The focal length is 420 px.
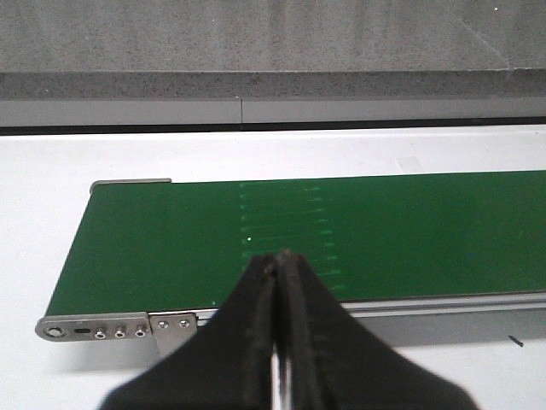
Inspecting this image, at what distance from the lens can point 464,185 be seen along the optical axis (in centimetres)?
43.2

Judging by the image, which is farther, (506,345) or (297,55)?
(297,55)

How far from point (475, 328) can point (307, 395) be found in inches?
14.83

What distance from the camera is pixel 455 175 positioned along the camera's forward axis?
444 mm

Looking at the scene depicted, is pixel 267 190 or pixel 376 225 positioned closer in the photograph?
pixel 376 225

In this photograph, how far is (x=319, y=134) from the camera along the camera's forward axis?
626 millimetres

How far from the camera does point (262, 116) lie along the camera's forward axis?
621mm

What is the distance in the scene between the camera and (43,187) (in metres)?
0.516

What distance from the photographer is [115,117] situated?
1.978 ft

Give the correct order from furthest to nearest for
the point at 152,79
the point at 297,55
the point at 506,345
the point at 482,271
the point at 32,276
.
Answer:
the point at 297,55
the point at 152,79
the point at 32,276
the point at 506,345
the point at 482,271

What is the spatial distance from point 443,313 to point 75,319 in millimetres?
285

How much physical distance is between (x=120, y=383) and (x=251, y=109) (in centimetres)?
39.6

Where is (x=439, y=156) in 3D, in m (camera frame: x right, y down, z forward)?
(0.233, -0.041, 0.589)

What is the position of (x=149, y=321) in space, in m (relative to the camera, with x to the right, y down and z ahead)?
(-0.093, 0.101, 0.315)

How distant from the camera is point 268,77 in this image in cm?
56.6

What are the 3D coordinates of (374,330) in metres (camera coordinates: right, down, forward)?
(0.092, 0.131, 0.384)

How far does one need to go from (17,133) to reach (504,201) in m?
0.629

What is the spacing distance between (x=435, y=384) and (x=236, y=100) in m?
0.561

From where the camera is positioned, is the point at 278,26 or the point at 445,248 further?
the point at 278,26

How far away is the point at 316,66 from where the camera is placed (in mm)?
576

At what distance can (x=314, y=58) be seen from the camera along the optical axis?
595 mm

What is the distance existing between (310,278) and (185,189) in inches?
13.11

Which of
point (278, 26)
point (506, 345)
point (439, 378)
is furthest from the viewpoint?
point (278, 26)
